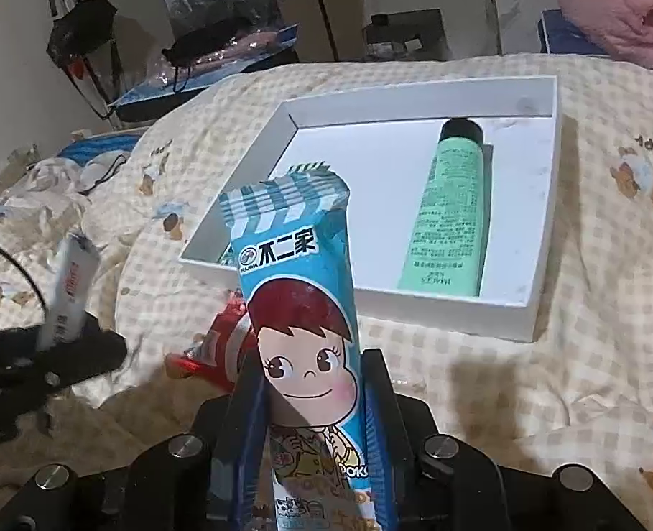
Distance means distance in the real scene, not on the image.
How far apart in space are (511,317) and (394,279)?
0.09 metres

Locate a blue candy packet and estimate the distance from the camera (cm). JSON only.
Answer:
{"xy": [311, 353], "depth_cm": 10.6}

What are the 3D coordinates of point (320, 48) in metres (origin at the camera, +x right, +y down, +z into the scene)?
(-0.024, -0.936, 1.757)

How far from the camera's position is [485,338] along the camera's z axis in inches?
9.04

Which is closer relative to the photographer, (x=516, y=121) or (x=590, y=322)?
(x=590, y=322)

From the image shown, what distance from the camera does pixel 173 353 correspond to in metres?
0.29

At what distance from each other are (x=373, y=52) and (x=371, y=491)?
1.76 m

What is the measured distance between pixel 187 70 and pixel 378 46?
0.88 m

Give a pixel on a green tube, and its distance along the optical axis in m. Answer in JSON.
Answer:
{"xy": [447, 216], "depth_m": 0.269}

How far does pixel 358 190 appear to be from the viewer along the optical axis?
1.141 feet

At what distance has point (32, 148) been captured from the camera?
4.518ft

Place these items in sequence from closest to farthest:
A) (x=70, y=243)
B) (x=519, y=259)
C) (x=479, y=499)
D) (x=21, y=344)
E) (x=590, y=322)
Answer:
(x=479, y=499) → (x=70, y=243) → (x=21, y=344) → (x=590, y=322) → (x=519, y=259)

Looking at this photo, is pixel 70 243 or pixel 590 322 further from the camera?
pixel 590 322

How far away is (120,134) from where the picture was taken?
1.02 meters

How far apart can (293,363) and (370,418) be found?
23 millimetres

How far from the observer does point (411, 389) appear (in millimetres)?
242

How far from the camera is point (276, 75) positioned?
506 millimetres

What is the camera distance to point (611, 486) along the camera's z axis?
0.14m

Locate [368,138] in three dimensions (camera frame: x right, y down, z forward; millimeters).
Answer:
(38, -112, 380)

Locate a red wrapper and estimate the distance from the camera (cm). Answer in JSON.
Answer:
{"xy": [214, 339], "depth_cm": 26.4}
